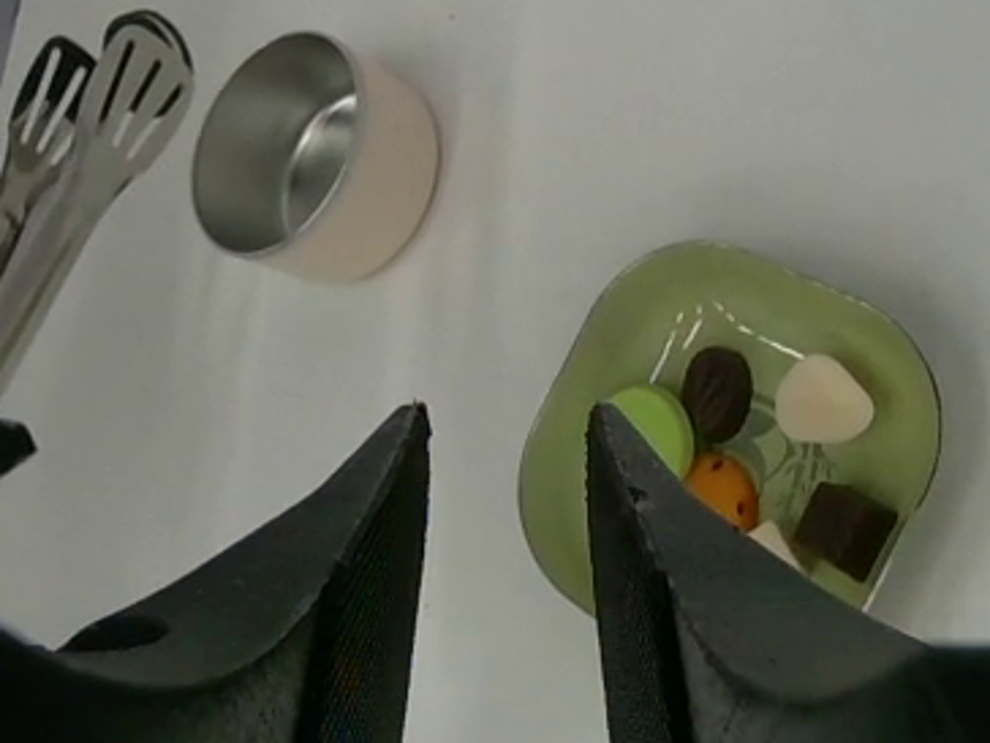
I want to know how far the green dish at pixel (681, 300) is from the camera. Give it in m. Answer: The green dish at pixel (681, 300) sits about 0.413 m away.
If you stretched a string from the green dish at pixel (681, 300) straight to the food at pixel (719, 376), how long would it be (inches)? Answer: 1.3 in or so.
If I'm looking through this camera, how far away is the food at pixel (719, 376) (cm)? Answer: The camera is 40.3 cm from the food at pixel (719, 376).
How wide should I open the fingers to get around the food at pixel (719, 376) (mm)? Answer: Somewhere near 27 mm.
